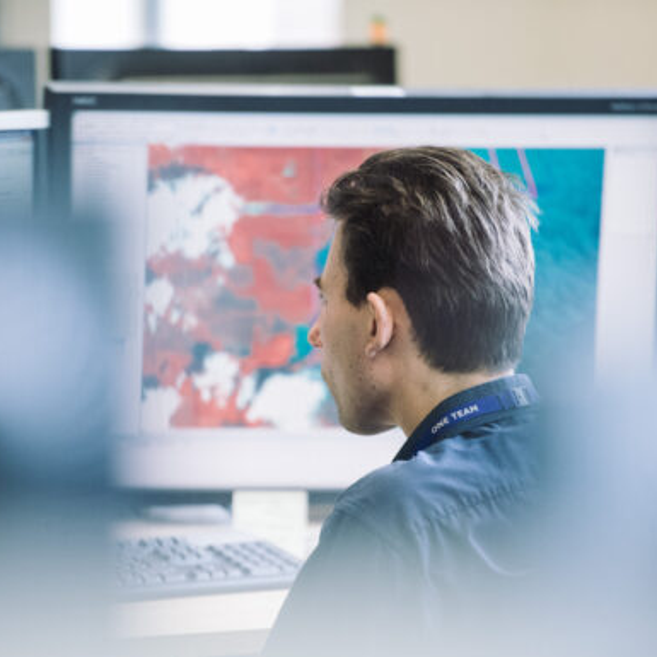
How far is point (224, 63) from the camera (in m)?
2.728
